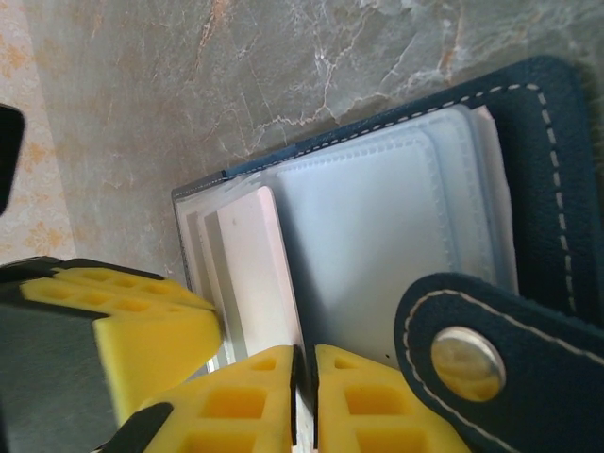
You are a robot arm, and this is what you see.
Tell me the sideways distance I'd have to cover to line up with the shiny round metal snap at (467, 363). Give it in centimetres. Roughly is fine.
Right 2 cm.
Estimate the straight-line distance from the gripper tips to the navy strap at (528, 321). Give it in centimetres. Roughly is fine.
6 cm.
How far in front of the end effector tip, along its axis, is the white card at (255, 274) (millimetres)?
20 mm.
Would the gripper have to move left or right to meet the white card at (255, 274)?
Left.
